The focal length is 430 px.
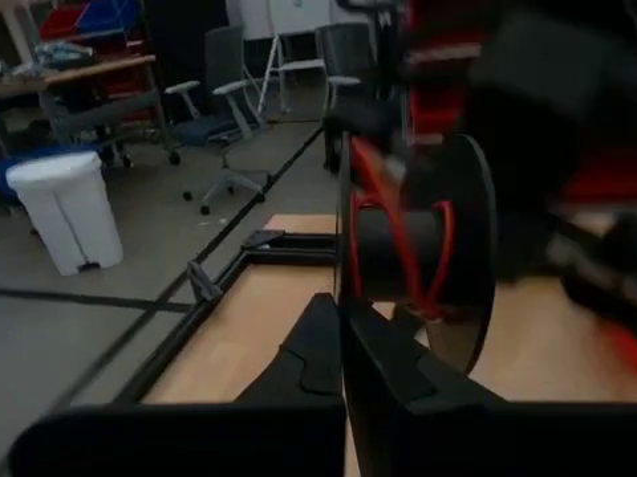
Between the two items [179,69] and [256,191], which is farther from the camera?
[179,69]

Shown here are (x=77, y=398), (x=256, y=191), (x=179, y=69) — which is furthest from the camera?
(x=179, y=69)

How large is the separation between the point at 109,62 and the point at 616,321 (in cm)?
372.3

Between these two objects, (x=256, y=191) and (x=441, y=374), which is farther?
(x=256, y=191)

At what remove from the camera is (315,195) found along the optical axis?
116.61 inches

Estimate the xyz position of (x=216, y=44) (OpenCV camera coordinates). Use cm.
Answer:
(-68.0, -129.7, 284.3)

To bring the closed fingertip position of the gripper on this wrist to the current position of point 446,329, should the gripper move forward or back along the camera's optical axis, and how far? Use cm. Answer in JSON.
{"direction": "forward", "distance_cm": 2.4}

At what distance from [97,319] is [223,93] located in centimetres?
151.8

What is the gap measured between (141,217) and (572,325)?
293.2cm

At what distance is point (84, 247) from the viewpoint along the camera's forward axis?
235.0cm

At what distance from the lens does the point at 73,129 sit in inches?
120.52

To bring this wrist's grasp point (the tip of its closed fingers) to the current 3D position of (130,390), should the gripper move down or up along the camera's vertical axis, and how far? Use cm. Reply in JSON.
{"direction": "down", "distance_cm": 14.5}

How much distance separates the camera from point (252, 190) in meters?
3.159

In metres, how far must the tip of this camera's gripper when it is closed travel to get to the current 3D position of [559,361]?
0.423

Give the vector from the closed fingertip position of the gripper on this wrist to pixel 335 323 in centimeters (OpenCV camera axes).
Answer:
(-0.4, -0.3, -2.4)

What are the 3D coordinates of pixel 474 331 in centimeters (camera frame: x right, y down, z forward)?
(4.3, 2.6, 11.9)

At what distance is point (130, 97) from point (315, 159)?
1.566 meters

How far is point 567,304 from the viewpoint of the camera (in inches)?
20.36

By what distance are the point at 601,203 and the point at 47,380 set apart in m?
2.274

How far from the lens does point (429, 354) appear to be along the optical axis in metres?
0.073

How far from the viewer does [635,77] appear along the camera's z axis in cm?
15.9

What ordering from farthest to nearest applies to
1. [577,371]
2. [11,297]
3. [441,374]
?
[11,297] → [577,371] → [441,374]

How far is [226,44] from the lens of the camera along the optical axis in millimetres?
2848

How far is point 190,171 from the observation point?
3745 mm

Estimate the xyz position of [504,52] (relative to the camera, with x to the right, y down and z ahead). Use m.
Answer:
(0.076, -0.076, 0.176)

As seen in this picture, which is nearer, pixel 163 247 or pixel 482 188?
pixel 482 188

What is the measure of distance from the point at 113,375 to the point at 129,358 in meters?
0.098
